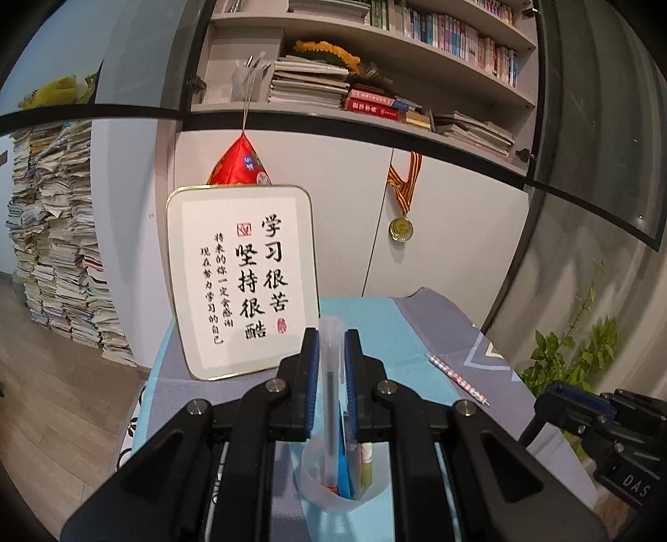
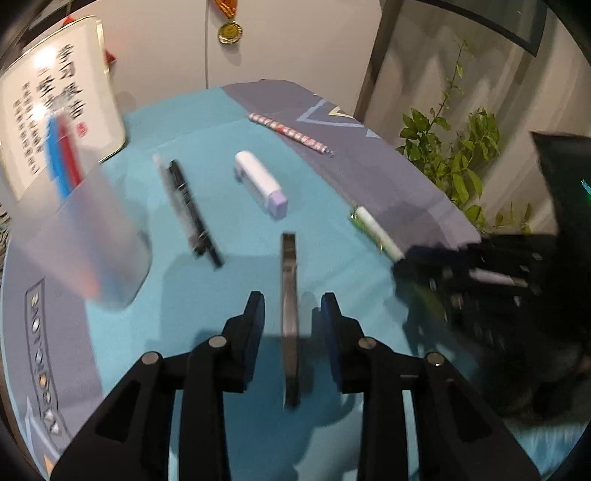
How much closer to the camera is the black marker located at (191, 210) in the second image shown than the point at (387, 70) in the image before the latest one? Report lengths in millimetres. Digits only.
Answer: 485
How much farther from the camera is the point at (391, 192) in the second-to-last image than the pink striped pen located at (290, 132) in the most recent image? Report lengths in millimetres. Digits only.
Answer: 335
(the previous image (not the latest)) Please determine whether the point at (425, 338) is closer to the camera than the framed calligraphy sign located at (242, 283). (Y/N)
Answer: N
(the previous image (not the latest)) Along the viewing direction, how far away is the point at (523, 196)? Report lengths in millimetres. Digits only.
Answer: 647
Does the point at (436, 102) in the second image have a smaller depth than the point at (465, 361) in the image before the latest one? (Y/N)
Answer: N
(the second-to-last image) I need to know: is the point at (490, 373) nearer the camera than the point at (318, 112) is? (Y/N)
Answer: Y
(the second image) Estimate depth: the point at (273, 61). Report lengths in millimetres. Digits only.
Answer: 494
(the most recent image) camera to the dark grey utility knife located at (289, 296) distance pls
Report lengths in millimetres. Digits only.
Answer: 151
